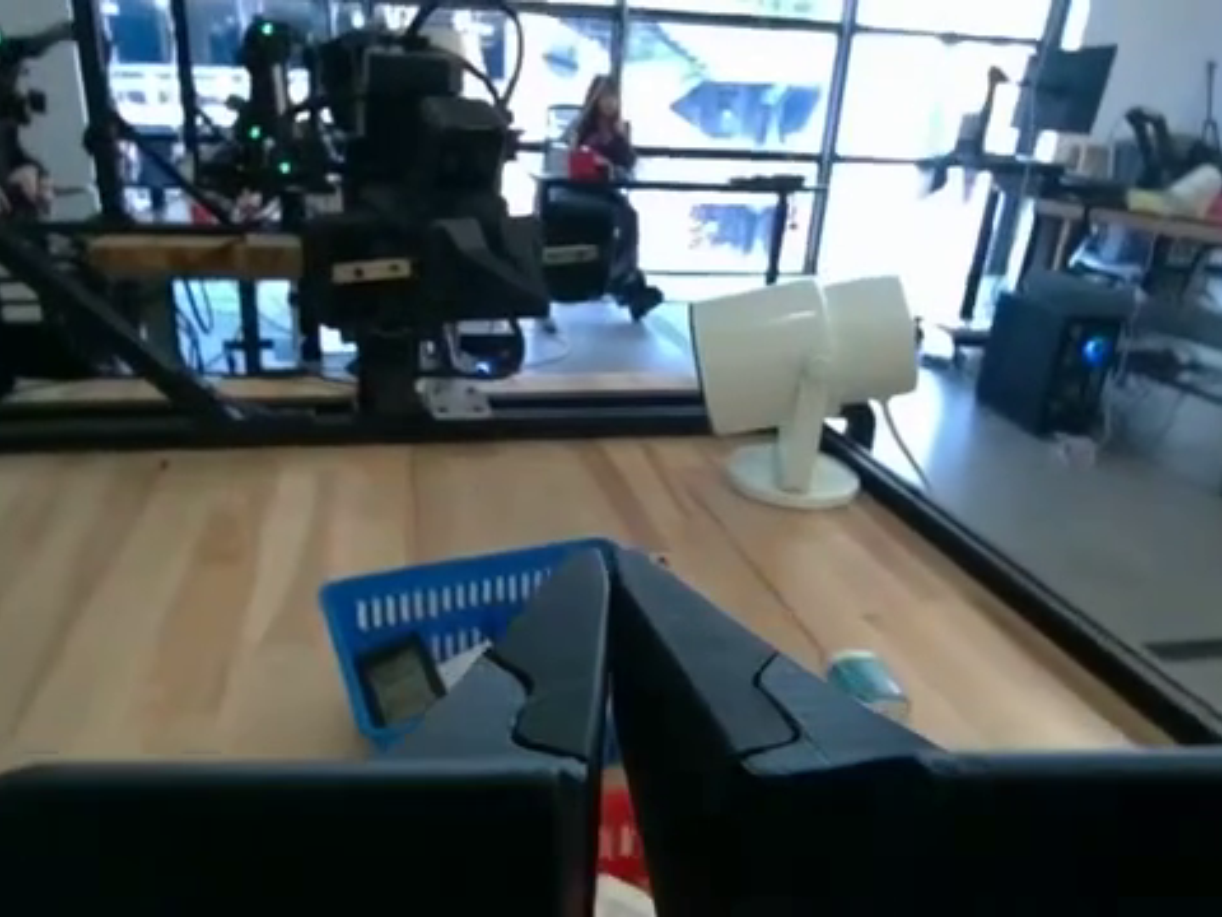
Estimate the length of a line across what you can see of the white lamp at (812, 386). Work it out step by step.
Actual size: about 16.5 cm
Opposite edges: (795, 284), (832, 505)
Size in the image = sqrt((832 - 795)^2 + (505 - 284)^2) = 224 px
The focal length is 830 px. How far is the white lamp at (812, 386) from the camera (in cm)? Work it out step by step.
Depth = focal length * actual size / size in the image = 830 * 16.5 / 224 = 61.1 cm
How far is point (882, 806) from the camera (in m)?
0.039
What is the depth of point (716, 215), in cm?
415.1
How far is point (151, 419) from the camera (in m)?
0.676
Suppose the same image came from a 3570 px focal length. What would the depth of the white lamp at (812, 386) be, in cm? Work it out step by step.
Depth = focal length * actual size / size in the image = 3570 * 16.5 / 224 = 263.0 cm
